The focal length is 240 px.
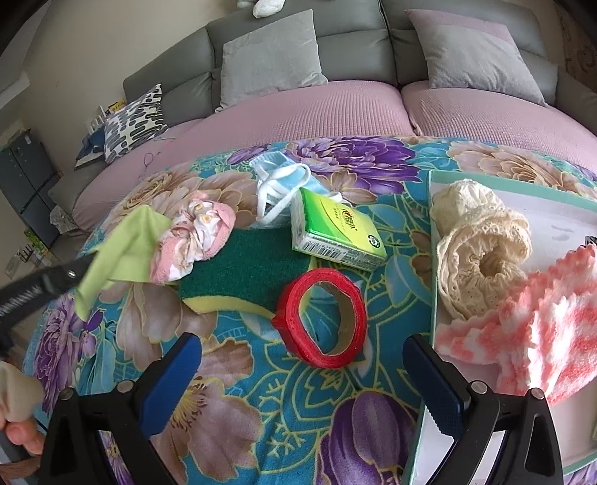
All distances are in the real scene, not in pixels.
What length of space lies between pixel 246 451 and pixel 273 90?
84.7 centimetres

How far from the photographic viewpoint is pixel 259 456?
0.334 ft

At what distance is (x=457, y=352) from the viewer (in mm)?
101

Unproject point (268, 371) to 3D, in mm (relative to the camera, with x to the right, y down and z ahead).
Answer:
(-19, 83, 141)

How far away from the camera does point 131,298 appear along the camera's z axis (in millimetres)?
224

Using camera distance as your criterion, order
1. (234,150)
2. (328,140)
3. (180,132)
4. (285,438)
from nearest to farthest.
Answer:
(285,438)
(328,140)
(234,150)
(180,132)

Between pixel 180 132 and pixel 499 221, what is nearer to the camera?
pixel 499 221

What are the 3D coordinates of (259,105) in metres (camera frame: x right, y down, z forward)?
(-0.110, -0.389, 0.606)

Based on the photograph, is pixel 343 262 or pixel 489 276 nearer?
pixel 489 276

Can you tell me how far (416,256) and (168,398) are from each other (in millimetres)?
178

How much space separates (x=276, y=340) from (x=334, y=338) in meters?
0.039

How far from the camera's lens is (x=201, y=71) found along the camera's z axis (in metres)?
0.921

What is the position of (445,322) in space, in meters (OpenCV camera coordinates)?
(0.086, 0.045, 0.118)

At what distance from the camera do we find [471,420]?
0.142 feet

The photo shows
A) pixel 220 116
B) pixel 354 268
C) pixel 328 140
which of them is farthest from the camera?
pixel 220 116

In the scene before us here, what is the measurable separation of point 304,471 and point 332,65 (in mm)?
970

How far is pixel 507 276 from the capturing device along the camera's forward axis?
3.96 inches

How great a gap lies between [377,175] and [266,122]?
13.27 inches

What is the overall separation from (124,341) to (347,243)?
232 millimetres

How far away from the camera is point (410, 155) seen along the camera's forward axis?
0.264m

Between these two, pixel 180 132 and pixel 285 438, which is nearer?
pixel 285 438

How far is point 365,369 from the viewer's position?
12.7 centimetres

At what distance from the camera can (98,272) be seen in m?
0.139
